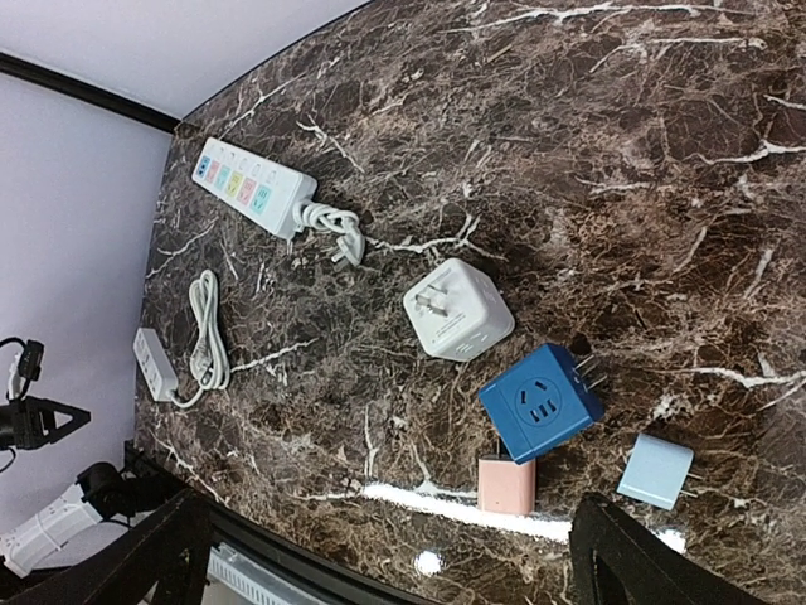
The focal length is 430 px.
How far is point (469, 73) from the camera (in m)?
0.39
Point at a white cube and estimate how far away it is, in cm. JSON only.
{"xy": [457, 309], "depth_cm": 29.7}
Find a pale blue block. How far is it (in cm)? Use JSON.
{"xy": [654, 472], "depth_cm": 22.9}
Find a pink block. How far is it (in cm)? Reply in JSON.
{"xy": [506, 485], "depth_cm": 28.9}
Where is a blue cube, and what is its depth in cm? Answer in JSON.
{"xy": [539, 403], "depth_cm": 25.4}
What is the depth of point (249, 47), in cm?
63.5
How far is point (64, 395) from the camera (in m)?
0.68
